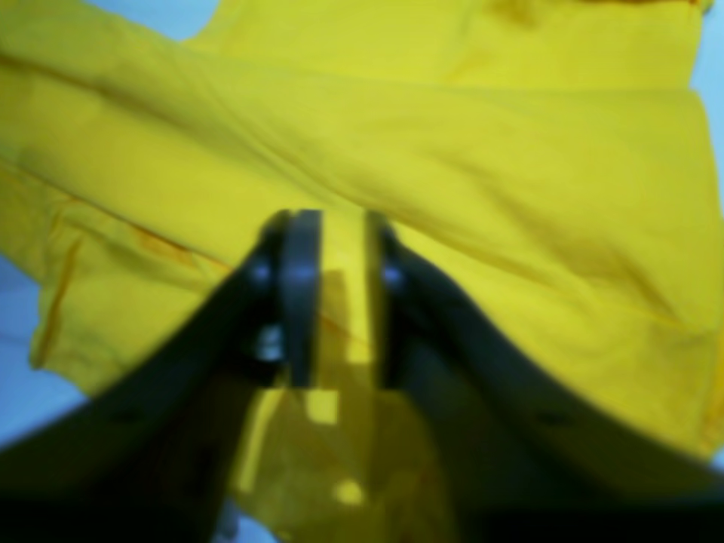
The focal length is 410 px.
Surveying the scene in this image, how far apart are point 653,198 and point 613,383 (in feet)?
0.200

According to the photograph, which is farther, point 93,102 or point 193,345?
point 93,102

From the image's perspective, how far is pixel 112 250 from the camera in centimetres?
20.1

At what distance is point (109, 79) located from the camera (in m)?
0.211

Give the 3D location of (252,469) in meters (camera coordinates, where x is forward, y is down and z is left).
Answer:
(0.168, 0.082, 0.046)

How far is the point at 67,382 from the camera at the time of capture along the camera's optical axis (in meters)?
0.207

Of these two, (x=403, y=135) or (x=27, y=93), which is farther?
(x=27, y=93)

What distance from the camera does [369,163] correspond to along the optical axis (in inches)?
6.37

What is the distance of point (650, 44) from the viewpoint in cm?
15.0

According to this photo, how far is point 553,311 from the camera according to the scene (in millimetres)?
139

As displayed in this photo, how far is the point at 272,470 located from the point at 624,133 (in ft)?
0.593

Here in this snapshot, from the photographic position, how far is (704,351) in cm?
13.1

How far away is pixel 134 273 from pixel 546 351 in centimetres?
18.3

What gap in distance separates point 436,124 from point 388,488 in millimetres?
137

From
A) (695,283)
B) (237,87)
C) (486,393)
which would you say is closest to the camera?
(486,393)

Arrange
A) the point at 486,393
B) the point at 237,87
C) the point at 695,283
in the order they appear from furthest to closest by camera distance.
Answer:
the point at 237,87 → the point at 695,283 → the point at 486,393

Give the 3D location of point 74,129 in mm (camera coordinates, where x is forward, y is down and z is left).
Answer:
(219, -79, 160)

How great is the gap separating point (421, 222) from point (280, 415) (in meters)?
0.096

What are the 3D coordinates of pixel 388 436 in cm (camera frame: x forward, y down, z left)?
(15.4, 6.1, -1.0)

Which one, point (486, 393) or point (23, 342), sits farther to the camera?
point (23, 342)

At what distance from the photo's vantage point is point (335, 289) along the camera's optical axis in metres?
0.168

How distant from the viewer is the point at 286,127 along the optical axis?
0.578ft

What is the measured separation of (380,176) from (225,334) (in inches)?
4.08
